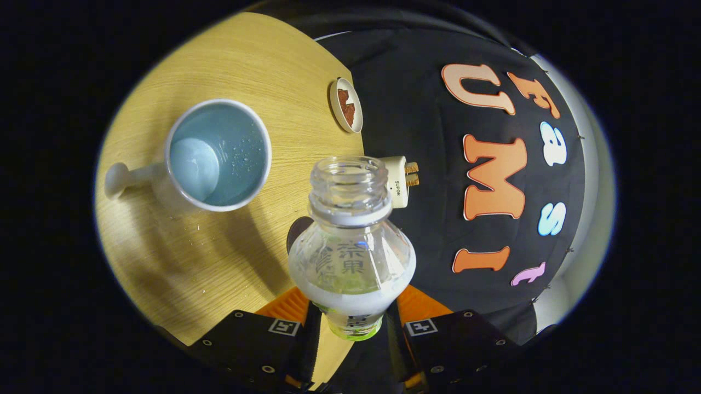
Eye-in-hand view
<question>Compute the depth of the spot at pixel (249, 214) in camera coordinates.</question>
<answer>20.7 cm.</answer>
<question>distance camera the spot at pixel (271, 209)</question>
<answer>25.1 cm.</answer>
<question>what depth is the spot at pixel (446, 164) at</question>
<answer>57.0 cm.</answer>
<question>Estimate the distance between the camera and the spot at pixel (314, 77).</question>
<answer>32.2 cm.</answer>
